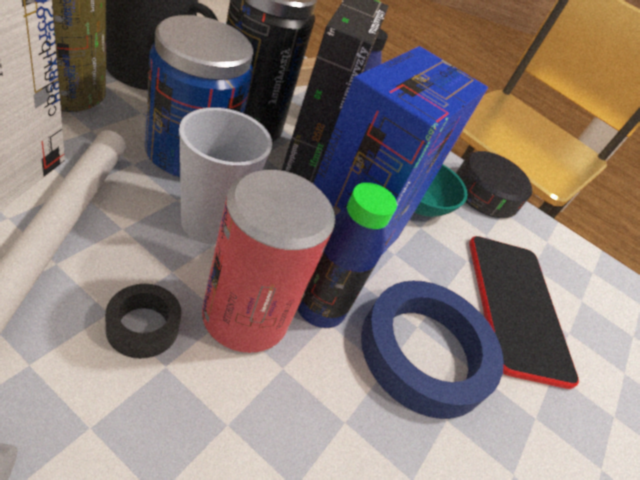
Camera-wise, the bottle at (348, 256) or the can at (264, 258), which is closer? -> Between the bottle at (348, 256) and the can at (264, 258), the lens is nearest to the can.
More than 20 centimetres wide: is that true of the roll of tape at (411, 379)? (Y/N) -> N
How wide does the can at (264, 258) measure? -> The width across the can at (264, 258) works out to 6.2 centimetres.
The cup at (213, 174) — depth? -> The distance between the lens and the cup at (213, 174) is 35.3 centimetres.
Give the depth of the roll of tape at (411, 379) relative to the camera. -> The depth of the roll of tape at (411, 379) is 35.6 centimetres.
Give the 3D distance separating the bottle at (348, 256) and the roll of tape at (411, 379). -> In the real scene, the bottle at (348, 256) and the roll of tape at (411, 379) are separated by 10.2 centimetres, point to point.
